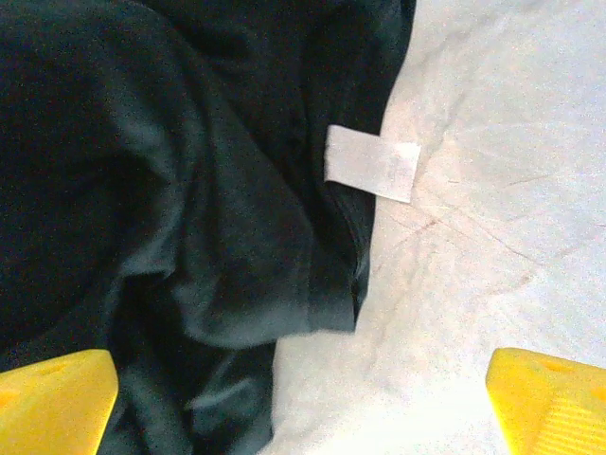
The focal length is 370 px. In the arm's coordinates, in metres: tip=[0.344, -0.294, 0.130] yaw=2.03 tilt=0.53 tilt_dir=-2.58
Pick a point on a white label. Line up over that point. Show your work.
White label: pixel (372, 164)
Going straight down, the gripper lands at: (310, 316)
Gap right in the picture ≈ 0.032 m
Gap up in the picture ≈ 0.074 m
Picture right, in the arm's axes = (cos(yaw), sin(yaw)) = (cos(2.03), sin(2.03)) = (-0.443, 0.896)
Picture up, in the arm's axes = (-sin(yaw), cos(yaw)) = (-0.896, -0.443)
Move = gap right × picture right + gap up × picture up = 0.032 × (-0.443, 0.896) + 0.074 × (-0.896, -0.443) = (-0.080, -0.004) m
Goal = tip + move = (0.344, -0.294) + (-0.080, -0.004) = (0.264, -0.298) m
Distance to move = √((-0.080)² + (-0.004)²) = 0.080 m
Already lined up (within 0.02 m)? 0.080 ≥ 0.02, so no
